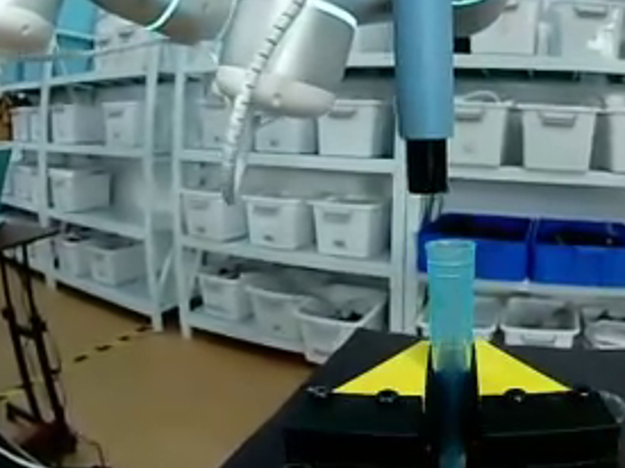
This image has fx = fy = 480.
Q1. Can you tell how far the surface at x=387, y=273 is from the camera?
A1. 1.93 m.

Q2. Can you tell how far the surface at x=535, y=207 is from the camera?
A2. 2.09 m.

Q3. Can you tell how far the surface at x=582, y=37 is from the camera?
A3. 1.44 m.

Q4. Can you tell how far the surface at x=569, y=230 is from the camera?
A4. 1.92 m.

Q5. Can you tell how far the surface at x=126, y=441 is from the camera?
A5. 1.55 m.

Q6. Can you tell how far the surface at x=594, y=198 is from the camera?
A6. 1.95 m.

Q7. What depth does the camera see the surface at x=121, y=228 at?
A7. 2.57 m.

